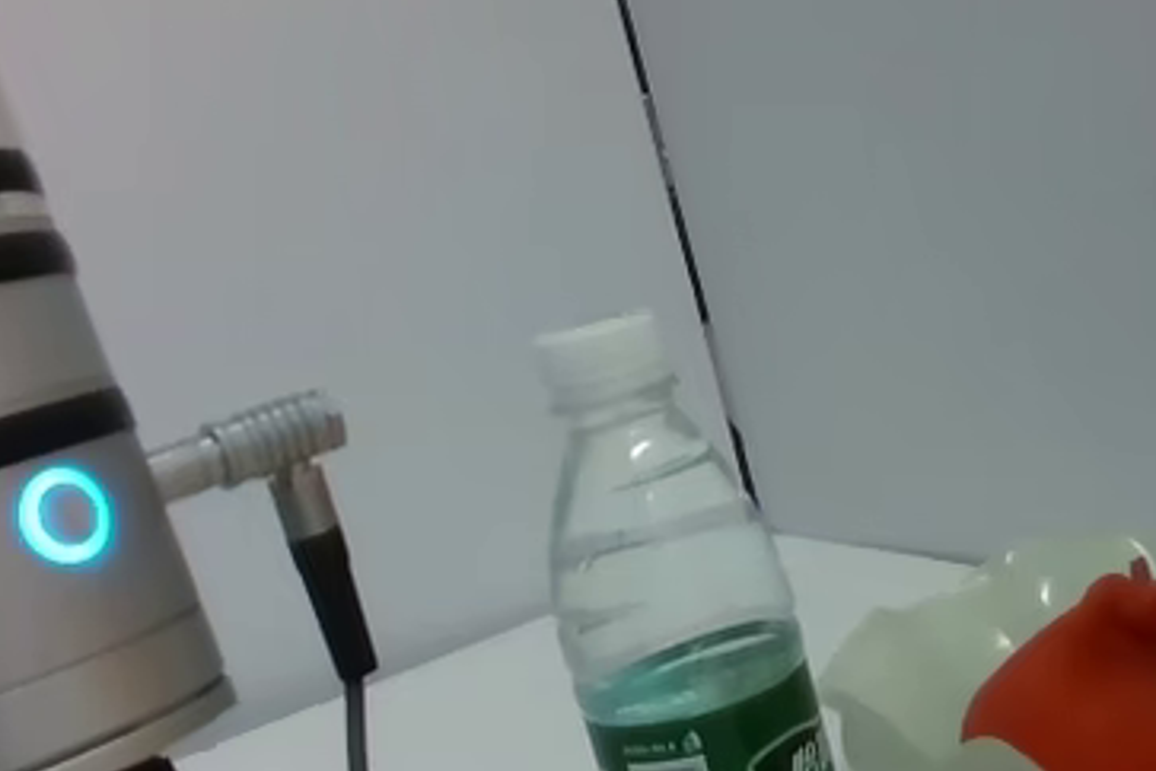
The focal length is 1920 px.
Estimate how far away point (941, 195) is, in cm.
77.1
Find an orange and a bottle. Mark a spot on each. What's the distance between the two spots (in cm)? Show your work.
Orange: at (1093, 686), depth ≈ 48.8 cm
Bottle: at (711, 686), depth ≈ 47.3 cm
Offset across the image ≈ 9.6 cm
Depth offset = 48.8 − 47.3 = 1.5 cm
Straight-line distance = √(offset across the image² + depth offset²) = √(9.6² + 1.5²) = 9.7 cm
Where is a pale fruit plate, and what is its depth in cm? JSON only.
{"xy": [902, 686], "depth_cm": 57.5}
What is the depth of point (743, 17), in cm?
84.7
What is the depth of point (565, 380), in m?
0.469
